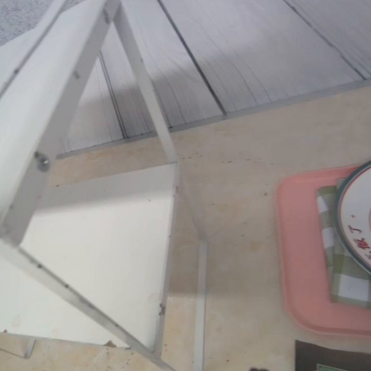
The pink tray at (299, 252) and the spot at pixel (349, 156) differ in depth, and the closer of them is the pink tray at (299, 252).
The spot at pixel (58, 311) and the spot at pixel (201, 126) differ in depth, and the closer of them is the spot at pixel (58, 311).
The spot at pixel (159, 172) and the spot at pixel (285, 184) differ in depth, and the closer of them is the spot at pixel (159, 172).
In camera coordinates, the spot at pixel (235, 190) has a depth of 48 cm.
